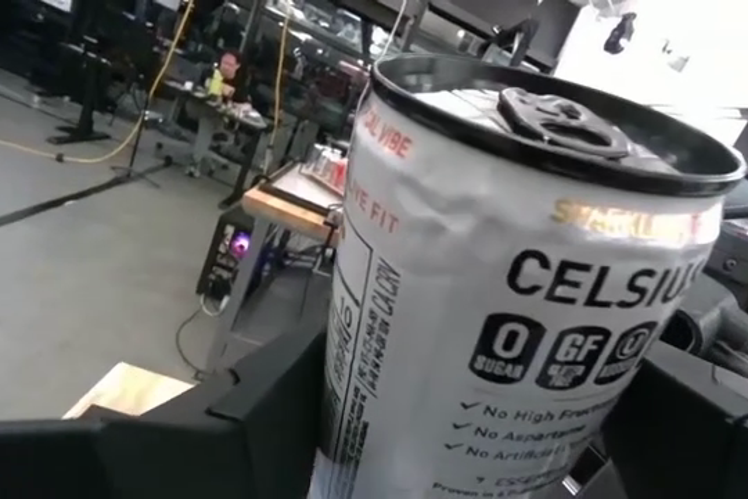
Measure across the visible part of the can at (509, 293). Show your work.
Actual size: about 4.9 cm
Opposite edges: (336, 271), (671, 314)
Apparent size = sqrt((671 - 336)^2 + (314 - 271)^2) = 338 px
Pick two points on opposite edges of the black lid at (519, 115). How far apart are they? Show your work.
Actual size: about 5.1 cm
Opposite edges: (372, 74), (741, 179)
Apparent size = sqrt((741 - 372)^2 + (179 - 74)^2) = 384 px
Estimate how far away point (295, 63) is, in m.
3.47
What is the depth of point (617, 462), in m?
0.09
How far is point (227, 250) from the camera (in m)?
2.23
